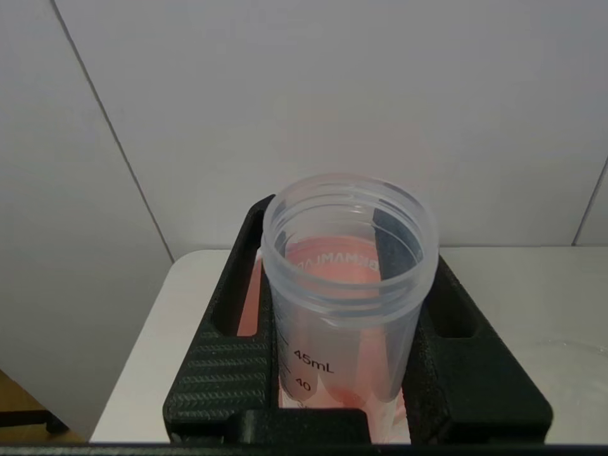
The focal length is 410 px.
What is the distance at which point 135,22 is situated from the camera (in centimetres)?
28.1

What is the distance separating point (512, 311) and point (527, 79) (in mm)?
179

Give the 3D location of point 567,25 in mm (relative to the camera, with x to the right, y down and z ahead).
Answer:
(166, -128, 258)

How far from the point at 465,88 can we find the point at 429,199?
0.330 feet

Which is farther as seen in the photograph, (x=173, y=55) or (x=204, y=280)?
(x=204, y=280)

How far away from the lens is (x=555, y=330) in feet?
1.043

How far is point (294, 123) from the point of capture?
32.4 cm

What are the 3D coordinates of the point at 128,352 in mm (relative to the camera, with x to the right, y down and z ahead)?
(-257, 183, 593)

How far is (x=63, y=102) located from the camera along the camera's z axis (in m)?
0.326

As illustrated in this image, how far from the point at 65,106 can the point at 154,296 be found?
0.250 meters

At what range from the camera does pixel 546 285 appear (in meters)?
0.348

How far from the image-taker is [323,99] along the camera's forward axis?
1.009 feet

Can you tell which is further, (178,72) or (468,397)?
(178,72)

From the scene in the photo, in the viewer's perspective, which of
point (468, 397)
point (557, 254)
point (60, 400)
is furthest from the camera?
point (60, 400)

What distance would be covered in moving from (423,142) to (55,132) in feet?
1.017

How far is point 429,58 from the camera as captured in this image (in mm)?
280

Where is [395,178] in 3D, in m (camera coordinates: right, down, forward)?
(0.078, -0.042, 0.350)

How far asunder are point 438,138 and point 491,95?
4.7 centimetres

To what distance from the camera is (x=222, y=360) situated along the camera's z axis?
0.072 metres

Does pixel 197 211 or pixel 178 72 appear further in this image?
pixel 197 211

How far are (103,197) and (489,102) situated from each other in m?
0.349

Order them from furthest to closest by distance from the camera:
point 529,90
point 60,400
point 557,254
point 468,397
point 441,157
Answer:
1. point 60,400
2. point 557,254
3. point 441,157
4. point 529,90
5. point 468,397

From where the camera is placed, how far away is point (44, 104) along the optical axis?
1.075 ft
